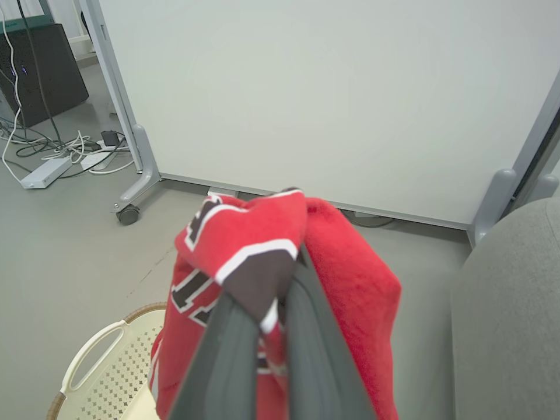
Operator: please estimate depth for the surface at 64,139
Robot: about 4.5 ft
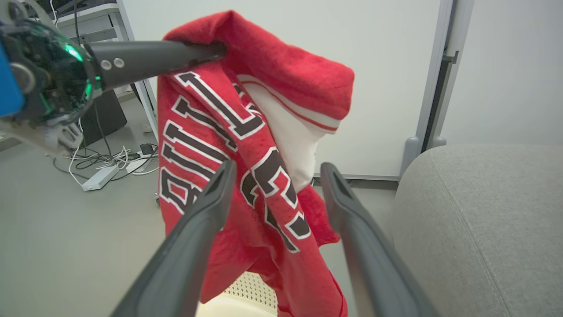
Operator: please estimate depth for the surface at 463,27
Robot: about 1.7 ft
